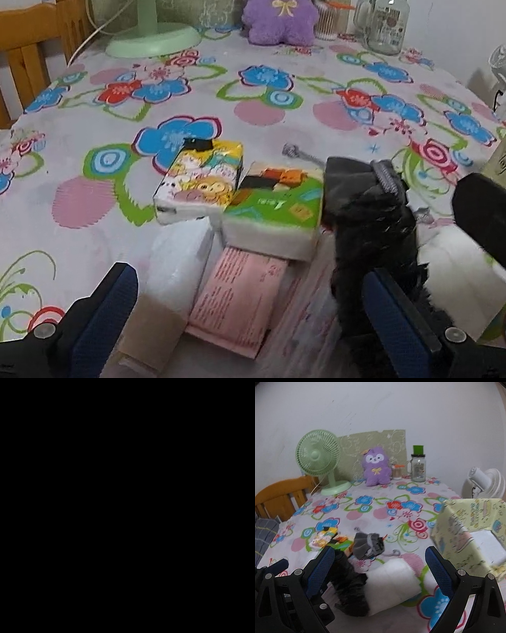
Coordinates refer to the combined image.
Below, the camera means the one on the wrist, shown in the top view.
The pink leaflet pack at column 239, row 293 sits 16.5 centimetres from the camera.
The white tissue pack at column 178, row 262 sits 17.0 centimetres from the camera.
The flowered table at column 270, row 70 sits 42.4 centimetres from the camera.
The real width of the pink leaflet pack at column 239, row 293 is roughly 4.2 centimetres.
